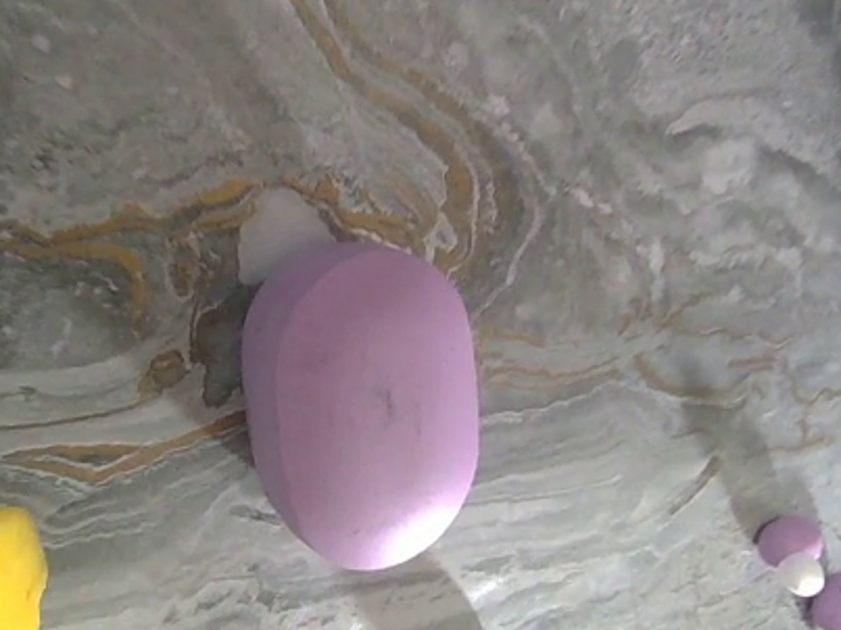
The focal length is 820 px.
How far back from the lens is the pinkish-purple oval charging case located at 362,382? Roughly 14.0 centimetres from the viewpoint.
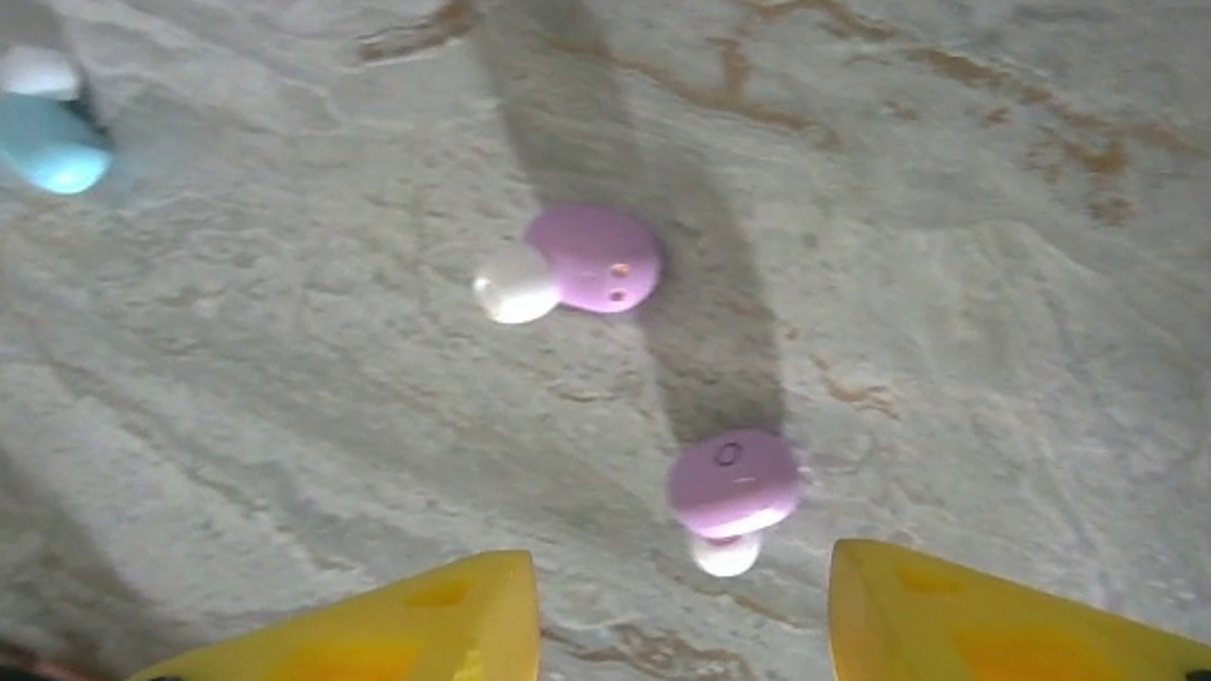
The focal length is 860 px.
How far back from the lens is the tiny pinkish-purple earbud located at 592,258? Roughly 12.5 centimetres from the viewpoint.
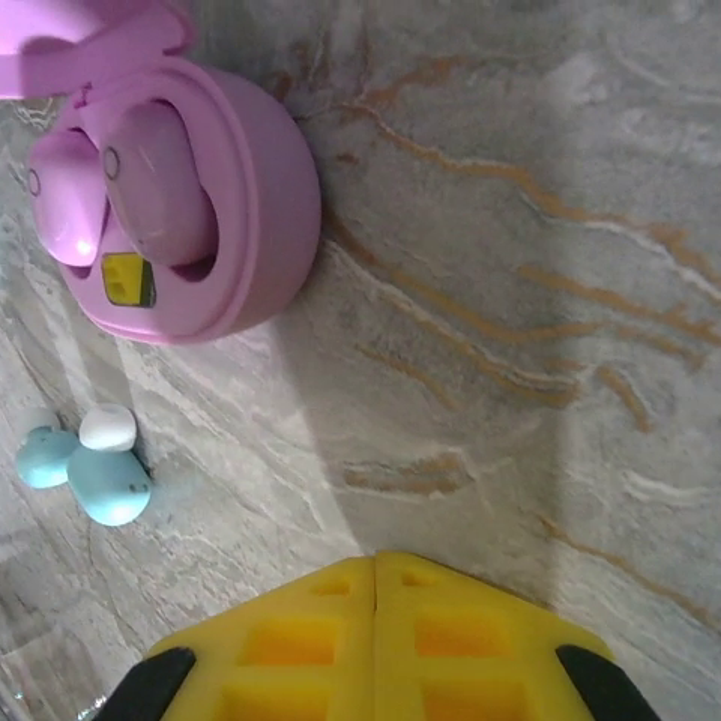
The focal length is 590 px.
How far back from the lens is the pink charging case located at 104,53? Roughly 8.7 centimetres from the viewpoint.
